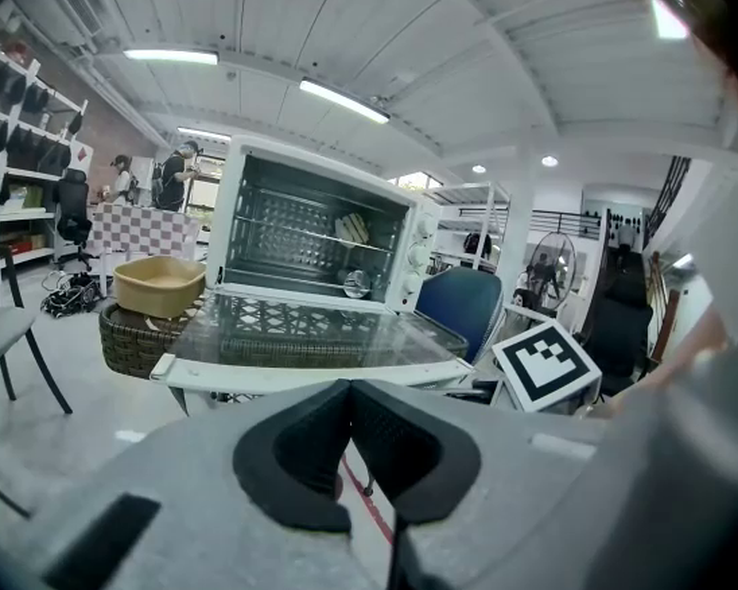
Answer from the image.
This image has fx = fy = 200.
If I'm looking through this camera, how far away is pixel <305, 255>?
0.55 meters
Which is further off, pixel <380, 187> or pixel <356, 138>?
Pixel <356, 138>
Pixel <346, 119> — depth?
2.67 meters
